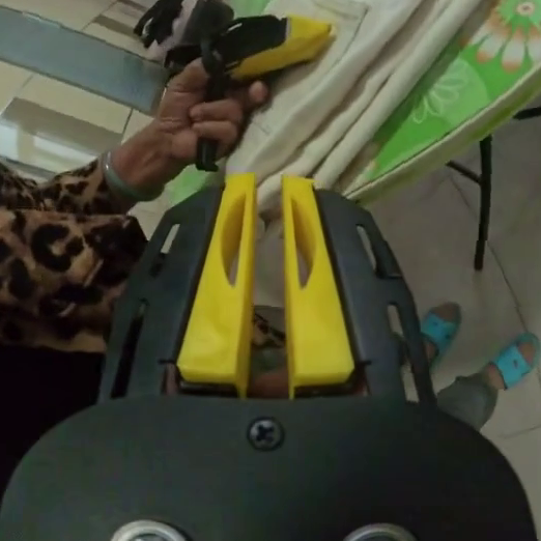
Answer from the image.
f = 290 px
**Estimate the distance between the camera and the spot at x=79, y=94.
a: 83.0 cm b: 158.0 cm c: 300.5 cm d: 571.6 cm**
a: 83.0 cm

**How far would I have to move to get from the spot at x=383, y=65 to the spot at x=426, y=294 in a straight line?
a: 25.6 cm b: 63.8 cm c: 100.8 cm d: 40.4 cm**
c: 100.8 cm

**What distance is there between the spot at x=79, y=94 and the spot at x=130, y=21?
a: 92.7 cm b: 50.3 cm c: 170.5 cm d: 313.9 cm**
a: 92.7 cm

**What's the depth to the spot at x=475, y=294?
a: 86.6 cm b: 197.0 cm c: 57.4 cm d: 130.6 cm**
a: 86.6 cm

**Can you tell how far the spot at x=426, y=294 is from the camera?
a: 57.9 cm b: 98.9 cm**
b: 98.9 cm

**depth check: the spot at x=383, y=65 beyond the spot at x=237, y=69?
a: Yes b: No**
b: No

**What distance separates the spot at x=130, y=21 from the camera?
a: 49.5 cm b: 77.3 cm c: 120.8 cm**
c: 120.8 cm

